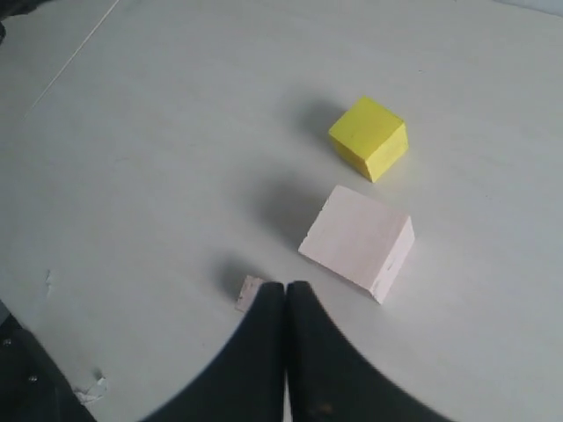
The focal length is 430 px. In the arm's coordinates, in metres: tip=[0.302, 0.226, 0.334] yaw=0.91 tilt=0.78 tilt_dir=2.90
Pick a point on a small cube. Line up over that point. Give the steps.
Small cube: pixel (358, 237)
Where the gripper would land: (405, 342)
Offset right in the picture ≈ -0.029 m
Offset up in the picture ≈ 0.091 m
Picture right, in the arm's axes = (cos(yaw), sin(yaw)) = (cos(0.91), sin(0.91)) = (0.614, 0.790)
Picture up, in the arm's axes = (-sin(yaw), cos(yaw)) = (-0.790, 0.614)
Move = offset right × picture right + offset up × picture up = -0.029 × (0.614, 0.790) + 0.091 × (-0.790, 0.614) = (-0.090, 0.033) m
New position = tip + move = (0.302, 0.226) + (-0.090, 0.033) = (0.212, 0.259) m
Length of the move = √((-0.090)² + 0.033²) = 0.096 m
Lined up already (within 0.02 m)? 0.096 ≥ 0.02, so no
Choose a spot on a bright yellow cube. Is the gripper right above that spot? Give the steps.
Bright yellow cube: pixel (368, 135)
Where the gripper would land: (405, 342)
Offset right in the picture ≈ -0.018 m
Offset up in the picture ≈ 0.213 m
Picture right, in the arm's axes = (cos(yaw), sin(yaw)) = (cos(0.91), sin(0.91)) = (0.614, 0.790)
Picture up, in the arm's axes = (-sin(yaw), cos(yaw)) = (-0.790, 0.614)
Move = offset right × picture right + offset up × picture up = -0.018 × (0.614, 0.790) + 0.213 × (-0.790, 0.614) = (-0.179, 0.117) m
New position = tip + move = (0.302, 0.226) + (-0.179, 0.117) = (0.123, 0.343) m
Length of the move = √((-0.179)² + 0.117²) = 0.214 m
Lined up (within 0.02 m)? 0.214 ≥ 0.02, so no
